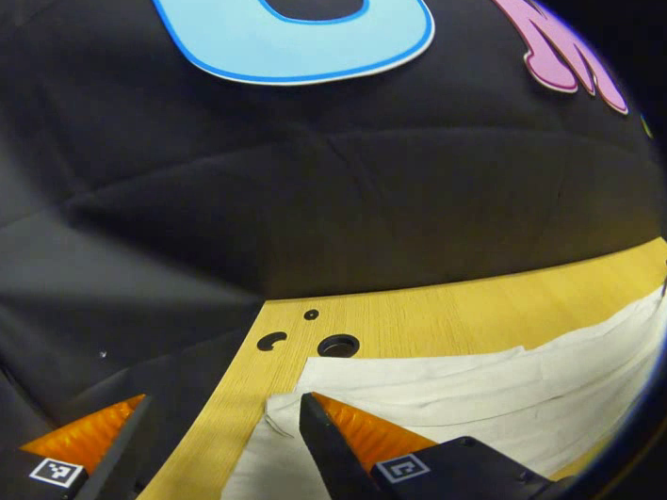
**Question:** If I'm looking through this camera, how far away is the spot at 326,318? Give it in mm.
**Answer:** 431 mm

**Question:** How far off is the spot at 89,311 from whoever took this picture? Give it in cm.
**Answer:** 35.2 cm

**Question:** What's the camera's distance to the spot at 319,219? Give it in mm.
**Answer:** 376 mm

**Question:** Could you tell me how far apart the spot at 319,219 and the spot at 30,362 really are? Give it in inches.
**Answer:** 21.1 in

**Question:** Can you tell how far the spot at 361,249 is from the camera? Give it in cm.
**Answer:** 40.7 cm

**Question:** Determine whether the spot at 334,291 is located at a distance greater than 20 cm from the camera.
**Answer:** yep

